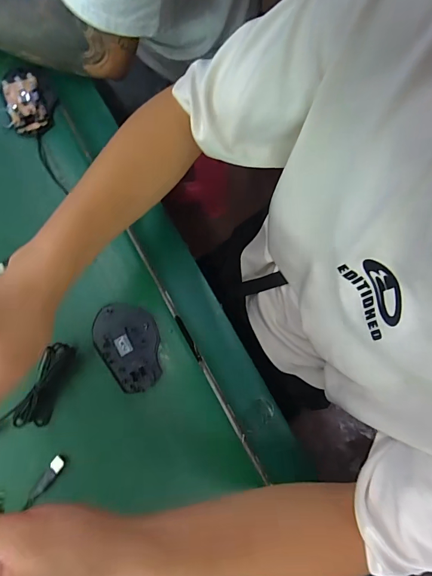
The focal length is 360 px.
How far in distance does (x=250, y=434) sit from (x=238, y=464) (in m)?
0.054

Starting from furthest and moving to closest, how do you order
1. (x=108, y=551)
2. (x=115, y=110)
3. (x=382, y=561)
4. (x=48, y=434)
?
(x=115, y=110) > (x=48, y=434) > (x=382, y=561) > (x=108, y=551)

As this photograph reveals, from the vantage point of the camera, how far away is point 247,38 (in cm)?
28.6

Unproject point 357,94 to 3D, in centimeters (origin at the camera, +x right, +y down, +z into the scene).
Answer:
(9.6, -13.1, 23.5)

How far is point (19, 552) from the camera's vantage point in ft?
0.723

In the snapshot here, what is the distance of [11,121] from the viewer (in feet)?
1.641

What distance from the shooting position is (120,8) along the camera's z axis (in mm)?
422

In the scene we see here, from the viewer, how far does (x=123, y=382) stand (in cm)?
44.1

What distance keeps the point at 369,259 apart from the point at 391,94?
0.457 ft

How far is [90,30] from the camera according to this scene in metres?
0.441

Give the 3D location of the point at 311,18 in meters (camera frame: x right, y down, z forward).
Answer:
(0.066, -0.185, 0.238)

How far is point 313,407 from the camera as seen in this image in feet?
2.159

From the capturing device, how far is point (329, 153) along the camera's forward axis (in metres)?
0.283

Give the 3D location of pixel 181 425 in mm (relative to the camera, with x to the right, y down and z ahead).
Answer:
(-44, 177, 470)

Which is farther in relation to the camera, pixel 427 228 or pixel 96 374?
pixel 96 374

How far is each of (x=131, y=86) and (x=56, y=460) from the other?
0.679 metres

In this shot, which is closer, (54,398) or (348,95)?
(348,95)

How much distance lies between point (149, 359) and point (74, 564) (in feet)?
0.752

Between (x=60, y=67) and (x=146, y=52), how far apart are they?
0.232 meters

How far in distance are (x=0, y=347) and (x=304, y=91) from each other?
278 mm

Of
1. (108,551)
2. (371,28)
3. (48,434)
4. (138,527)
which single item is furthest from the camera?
(48,434)

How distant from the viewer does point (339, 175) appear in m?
0.286
